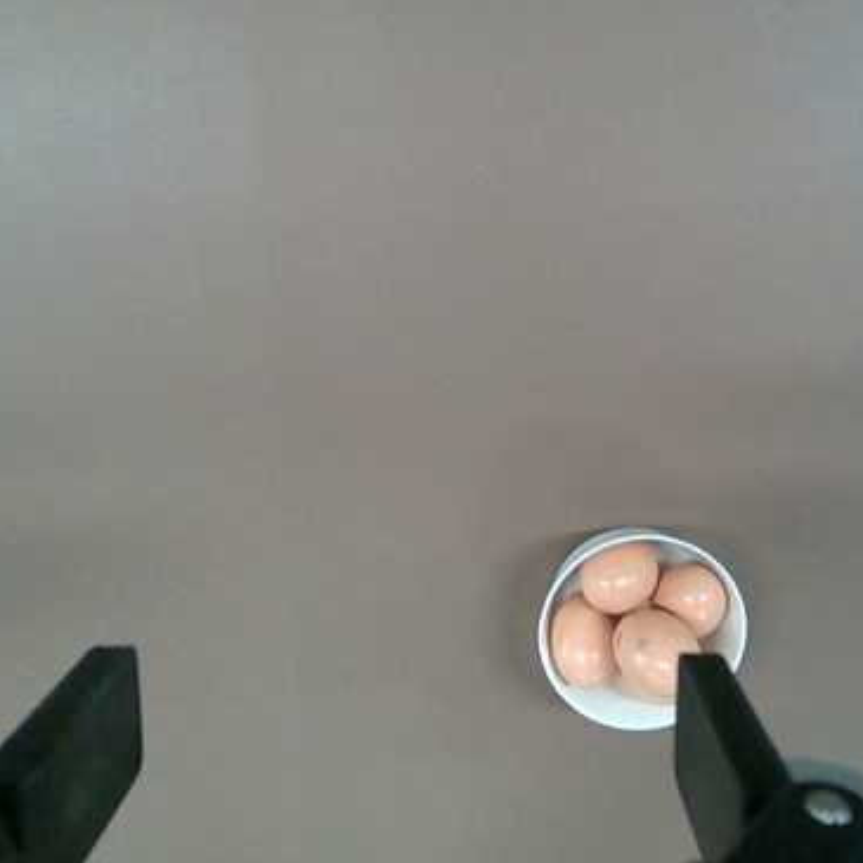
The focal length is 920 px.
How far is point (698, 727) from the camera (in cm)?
13.1
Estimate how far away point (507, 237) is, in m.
0.530
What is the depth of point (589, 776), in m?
0.581
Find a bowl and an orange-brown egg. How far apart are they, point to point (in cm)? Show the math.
Bowl: pixel (604, 703), depth ≈ 52.3 cm
Orange-brown egg: pixel (578, 630), depth ≈ 51.7 cm
Difference across the image ≈ 4.7 cm
Depth difference = 52.3 - 51.7 = 0.6 cm
Total distance = √(difference across the image² + depth difference²) = √(4.7² + 0.6²) = 4.7 cm
